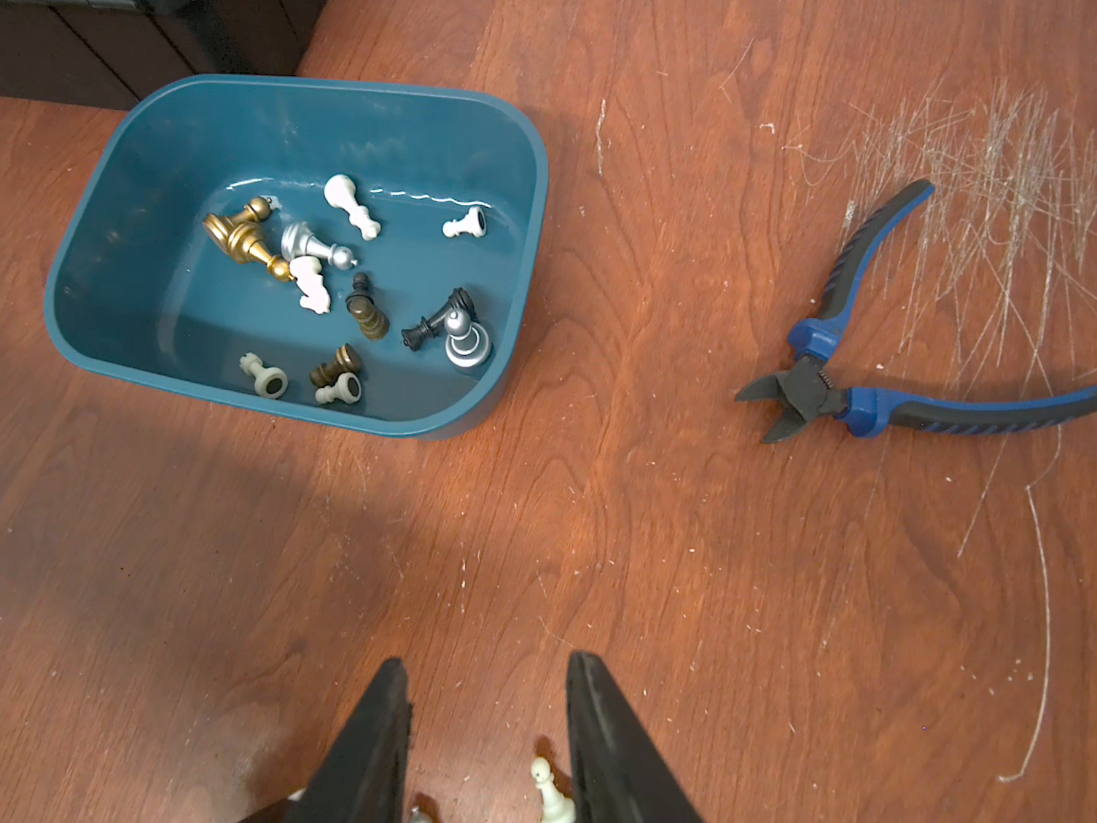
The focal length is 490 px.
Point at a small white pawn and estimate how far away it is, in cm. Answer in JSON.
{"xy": [340, 192], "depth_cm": 29.7}
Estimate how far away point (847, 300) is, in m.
0.23
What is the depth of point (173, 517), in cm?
27.8
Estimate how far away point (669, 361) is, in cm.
25.8
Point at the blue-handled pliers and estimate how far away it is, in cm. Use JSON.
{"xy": [865, 407], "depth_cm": 21.6}
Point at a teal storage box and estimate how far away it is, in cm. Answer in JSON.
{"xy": [156, 310], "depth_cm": 30.3}
